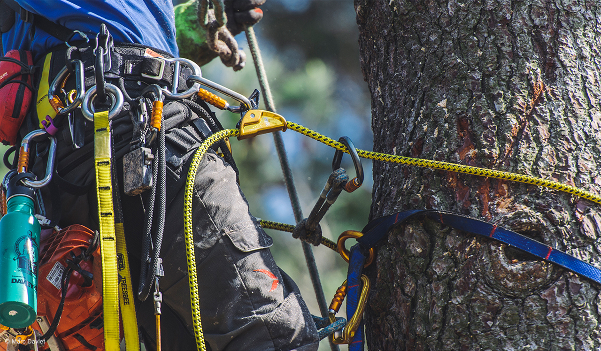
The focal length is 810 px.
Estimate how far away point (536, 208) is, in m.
1.12
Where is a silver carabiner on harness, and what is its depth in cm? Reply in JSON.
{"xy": [225, 92], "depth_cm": 126.4}
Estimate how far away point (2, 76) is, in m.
1.25
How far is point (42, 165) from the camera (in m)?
1.20
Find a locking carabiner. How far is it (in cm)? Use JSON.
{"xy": [356, 316], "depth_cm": 118.1}
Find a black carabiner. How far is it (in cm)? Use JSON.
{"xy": [356, 162], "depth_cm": 117.0}
